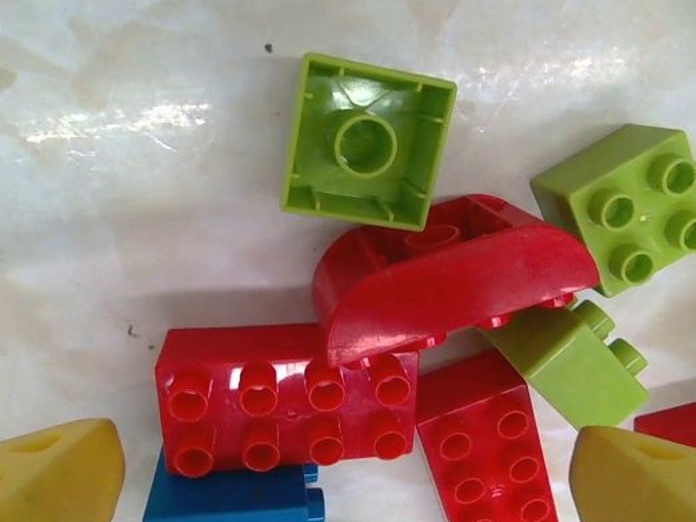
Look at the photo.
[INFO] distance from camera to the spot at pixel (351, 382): 127 millimetres
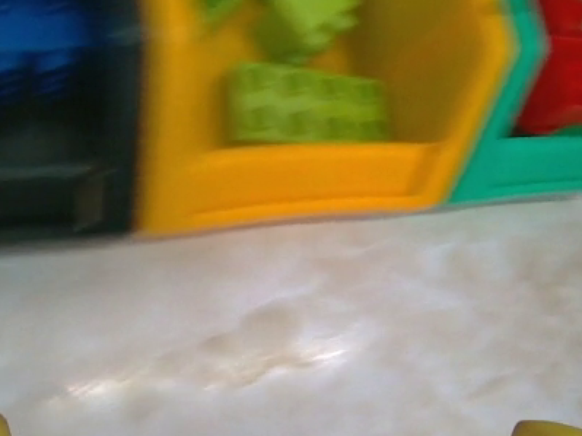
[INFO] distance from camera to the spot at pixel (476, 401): 255 millimetres
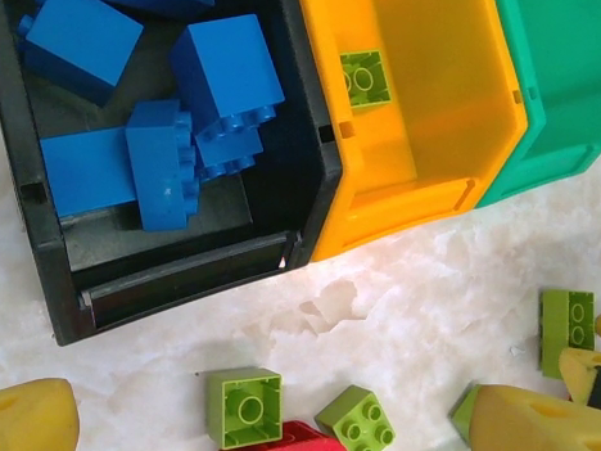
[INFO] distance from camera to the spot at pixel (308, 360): 285 millimetres
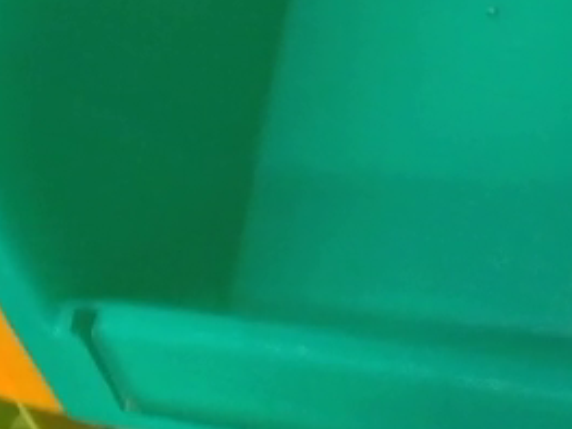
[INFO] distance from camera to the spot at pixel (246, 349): 129 millimetres
